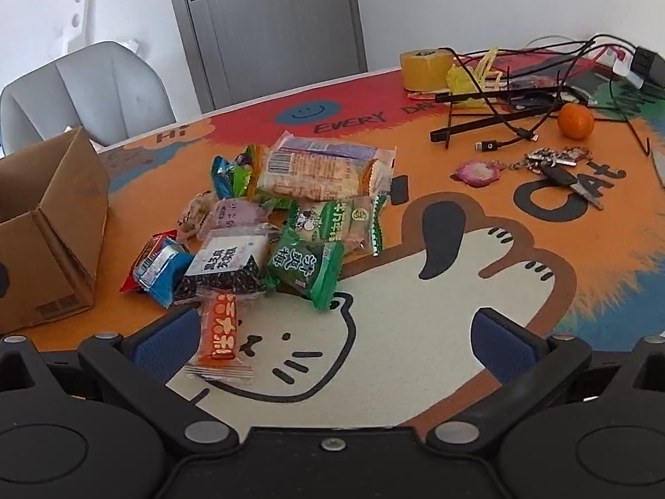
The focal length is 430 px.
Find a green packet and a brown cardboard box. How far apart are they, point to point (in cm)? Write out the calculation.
Green packet: pixel (309, 267), depth ≈ 26.5 cm
Brown cardboard box: pixel (56, 246), depth ≈ 26.2 cm
Difference across the image ≈ 18.6 cm
Depth difference = 26.5 - 26.2 = 0.3 cm
Straight-line distance = √(difference across the image² + depth difference²) = √(18.6² + 0.3²) = 18.6 cm
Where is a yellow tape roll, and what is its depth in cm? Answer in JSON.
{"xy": [423, 69], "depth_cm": 55.7}
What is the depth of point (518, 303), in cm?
24.1
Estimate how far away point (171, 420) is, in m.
0.058
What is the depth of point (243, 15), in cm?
180.7
